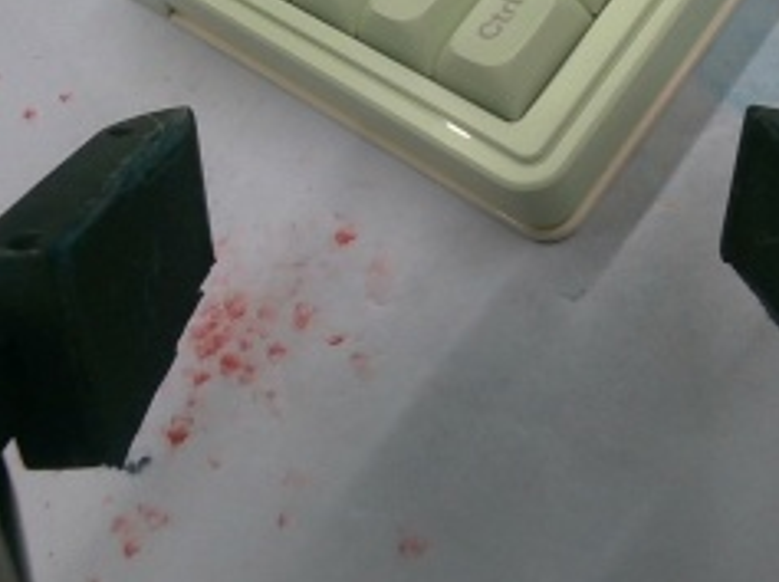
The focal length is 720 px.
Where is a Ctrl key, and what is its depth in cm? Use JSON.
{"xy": [507, 41], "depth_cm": 11.4}
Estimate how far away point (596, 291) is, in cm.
12.3
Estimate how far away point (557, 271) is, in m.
0.126
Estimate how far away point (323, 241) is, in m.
0.146
